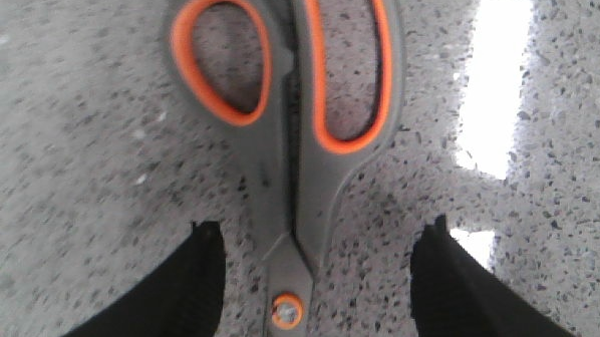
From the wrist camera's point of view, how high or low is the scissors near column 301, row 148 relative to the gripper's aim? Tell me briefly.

0.7 centimeters up relative to the gripper axis.

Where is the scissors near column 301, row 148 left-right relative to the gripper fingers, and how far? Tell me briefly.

Maybe 0.5 centimeters to the left.

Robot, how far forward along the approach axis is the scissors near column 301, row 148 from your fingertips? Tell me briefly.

4.8 centimeters ahead.

